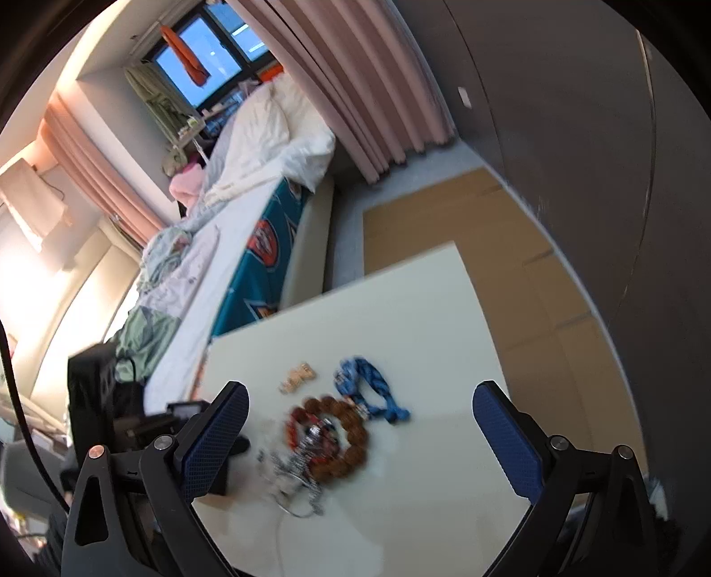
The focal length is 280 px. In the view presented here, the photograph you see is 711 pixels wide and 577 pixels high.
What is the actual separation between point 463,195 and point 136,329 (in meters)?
1.319

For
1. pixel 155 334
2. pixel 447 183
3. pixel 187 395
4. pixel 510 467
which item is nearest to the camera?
pixel 510 467

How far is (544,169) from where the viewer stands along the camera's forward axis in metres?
0.601

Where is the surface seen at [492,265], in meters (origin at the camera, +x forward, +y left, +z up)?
(0.803, -0.436, 0.078)

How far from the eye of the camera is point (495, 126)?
81.4 centimetres

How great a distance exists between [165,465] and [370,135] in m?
1.569

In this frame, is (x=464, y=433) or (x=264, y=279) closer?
(x=464, y=433)

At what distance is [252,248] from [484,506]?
0.720 m

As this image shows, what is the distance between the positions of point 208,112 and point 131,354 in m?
1.856

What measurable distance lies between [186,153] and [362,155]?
1.498 m

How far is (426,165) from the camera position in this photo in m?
1.434

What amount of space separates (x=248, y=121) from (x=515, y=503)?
1.860 metres

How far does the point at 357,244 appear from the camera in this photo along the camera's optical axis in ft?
4.087

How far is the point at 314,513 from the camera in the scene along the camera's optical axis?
18.9cm

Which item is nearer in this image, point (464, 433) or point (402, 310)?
point (464, 433)

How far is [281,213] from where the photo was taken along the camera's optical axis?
2.993ft

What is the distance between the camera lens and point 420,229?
1098 millimetres

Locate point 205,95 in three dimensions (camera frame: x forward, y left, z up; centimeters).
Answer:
(190.6, 145.2, 191.3)

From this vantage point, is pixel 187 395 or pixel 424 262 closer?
pixel 424 262

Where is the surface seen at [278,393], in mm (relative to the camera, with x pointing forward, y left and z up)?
(308, 94, -126)

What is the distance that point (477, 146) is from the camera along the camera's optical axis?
3.858 ft

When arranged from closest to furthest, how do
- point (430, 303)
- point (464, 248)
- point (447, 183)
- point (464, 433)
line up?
point (464, 433) < point (430, 303) < point (464, 248) < point (447, 183)

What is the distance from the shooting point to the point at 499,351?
62.2cm
